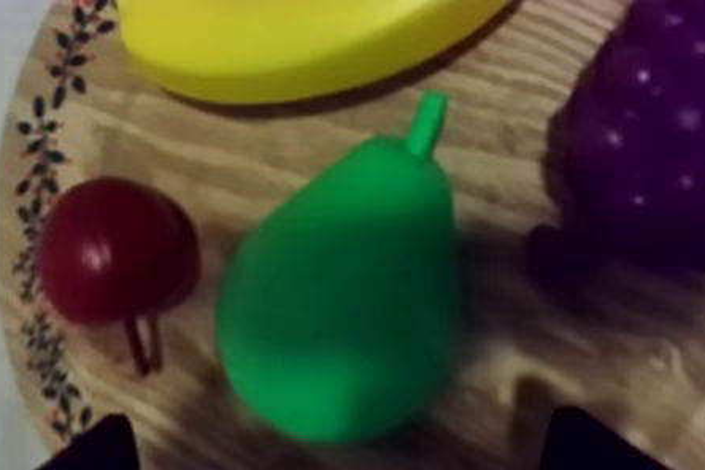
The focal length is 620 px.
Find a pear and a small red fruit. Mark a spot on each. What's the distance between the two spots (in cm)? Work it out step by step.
Pear: pixel (342, 302), depth ≈ 14.3 cm
Small red fruit: pixel (115, 251), depth ≈ 18.1 cm
Offset across the image ≈ 7.1 cm
Depth offset = 18.1 - 14.3 = 3.8 cm
Total distance = √(offset across the image² + depth offset²) = √(7.1² + 3.8²) = 8.1 cm
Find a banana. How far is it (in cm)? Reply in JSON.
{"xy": [294, 42], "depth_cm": 16.4}
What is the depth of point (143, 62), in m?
0.18
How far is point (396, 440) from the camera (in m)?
0.21
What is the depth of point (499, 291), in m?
0.19
